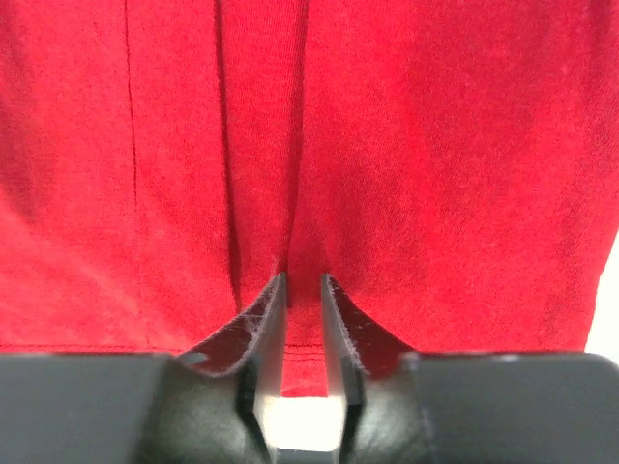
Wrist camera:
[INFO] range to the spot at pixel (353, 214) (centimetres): 14
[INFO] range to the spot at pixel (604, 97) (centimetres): 12
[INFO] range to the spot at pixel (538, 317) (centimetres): 15
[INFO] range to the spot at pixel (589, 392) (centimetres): 3
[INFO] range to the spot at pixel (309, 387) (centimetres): 16
